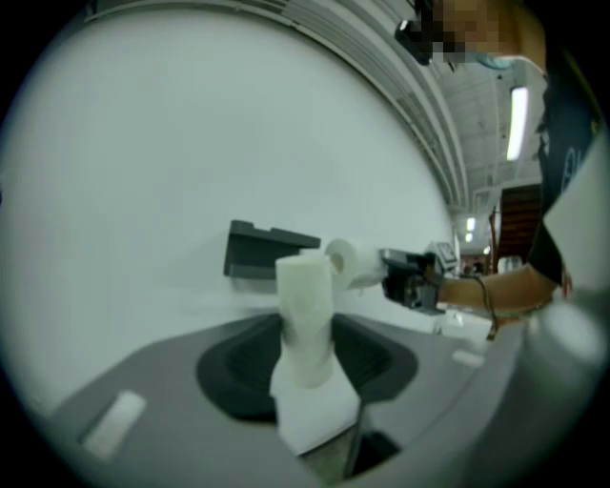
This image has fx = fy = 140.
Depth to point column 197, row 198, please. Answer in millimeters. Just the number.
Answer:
245
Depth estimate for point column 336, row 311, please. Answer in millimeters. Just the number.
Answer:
415
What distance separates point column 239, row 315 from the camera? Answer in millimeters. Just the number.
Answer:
276
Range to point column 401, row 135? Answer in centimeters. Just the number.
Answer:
95.8
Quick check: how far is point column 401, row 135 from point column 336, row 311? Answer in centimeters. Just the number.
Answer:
148.7
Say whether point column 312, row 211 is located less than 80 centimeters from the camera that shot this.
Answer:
yep
